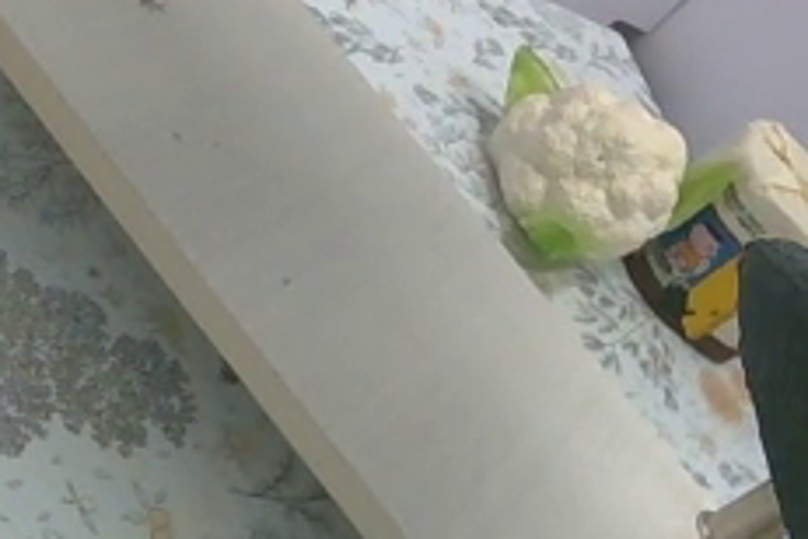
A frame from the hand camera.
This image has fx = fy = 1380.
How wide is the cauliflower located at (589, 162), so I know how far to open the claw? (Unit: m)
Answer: about 0.117 metres
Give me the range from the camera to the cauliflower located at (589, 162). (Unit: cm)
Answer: about 80.7 centimetres
